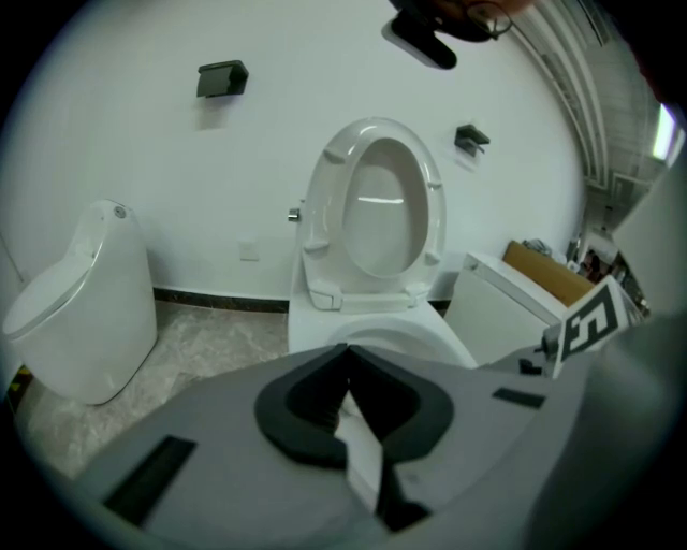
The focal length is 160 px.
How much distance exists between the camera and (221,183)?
1.669ft

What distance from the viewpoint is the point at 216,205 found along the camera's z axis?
1.793 feet

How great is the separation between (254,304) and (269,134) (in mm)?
792

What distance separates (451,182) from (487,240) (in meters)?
0.541

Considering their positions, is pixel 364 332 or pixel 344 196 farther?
pixel 364 332

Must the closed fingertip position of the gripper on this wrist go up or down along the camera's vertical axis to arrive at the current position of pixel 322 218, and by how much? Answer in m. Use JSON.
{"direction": "up", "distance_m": 0.155}

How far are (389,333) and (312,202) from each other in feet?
1.138

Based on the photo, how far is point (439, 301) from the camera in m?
1.050

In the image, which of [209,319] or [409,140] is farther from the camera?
[209,319]

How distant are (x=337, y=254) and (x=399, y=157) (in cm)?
27.7

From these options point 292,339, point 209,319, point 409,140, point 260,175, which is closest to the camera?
point 292,339

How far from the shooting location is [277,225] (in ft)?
2.106

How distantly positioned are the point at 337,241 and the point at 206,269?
0.762 meters

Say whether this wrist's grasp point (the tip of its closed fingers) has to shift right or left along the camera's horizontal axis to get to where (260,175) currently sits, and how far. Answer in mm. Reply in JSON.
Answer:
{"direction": "left", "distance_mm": 345}

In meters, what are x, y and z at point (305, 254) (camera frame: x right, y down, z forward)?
(-0.078, -0.036, 0.301)

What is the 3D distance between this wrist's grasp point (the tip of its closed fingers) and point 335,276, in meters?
0.231

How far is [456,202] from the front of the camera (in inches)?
29.22

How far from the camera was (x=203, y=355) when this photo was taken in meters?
0.539

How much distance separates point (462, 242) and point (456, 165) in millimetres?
446

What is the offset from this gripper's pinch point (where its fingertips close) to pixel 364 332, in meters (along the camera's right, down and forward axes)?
(0.035, 0.089, 0.260)

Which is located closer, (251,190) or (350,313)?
(350,313)

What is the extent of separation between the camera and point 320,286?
0.325 metres

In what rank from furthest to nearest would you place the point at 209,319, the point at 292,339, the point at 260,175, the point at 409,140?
the point at 209,319 > the point at 260,175 > the point at 409,140 > the point at 292,339

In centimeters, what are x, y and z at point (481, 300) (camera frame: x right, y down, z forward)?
(65.8, 13.4, 64.9)

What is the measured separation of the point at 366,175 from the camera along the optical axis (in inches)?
13.43

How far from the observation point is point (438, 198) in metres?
0.353

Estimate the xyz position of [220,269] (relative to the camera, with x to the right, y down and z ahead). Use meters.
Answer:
(-0.613, -0.018, 0.674)
